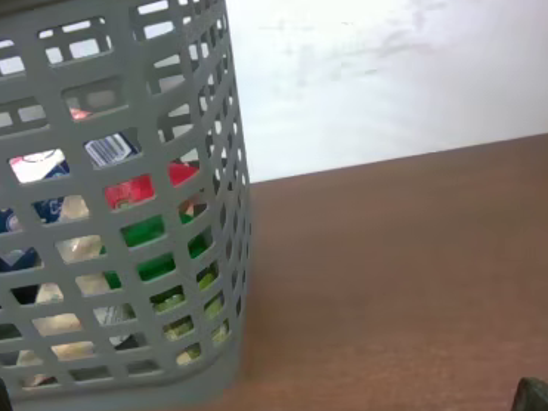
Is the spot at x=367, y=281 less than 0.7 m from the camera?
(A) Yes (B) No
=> (A)
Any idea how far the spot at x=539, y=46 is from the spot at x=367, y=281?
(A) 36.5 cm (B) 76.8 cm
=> (A)
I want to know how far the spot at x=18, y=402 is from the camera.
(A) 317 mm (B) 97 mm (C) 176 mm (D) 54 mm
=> (A)
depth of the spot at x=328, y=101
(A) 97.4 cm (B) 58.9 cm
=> (B)
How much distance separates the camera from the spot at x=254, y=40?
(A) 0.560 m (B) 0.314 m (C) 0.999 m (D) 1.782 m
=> (A)
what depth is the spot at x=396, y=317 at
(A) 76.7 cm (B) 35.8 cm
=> (B)
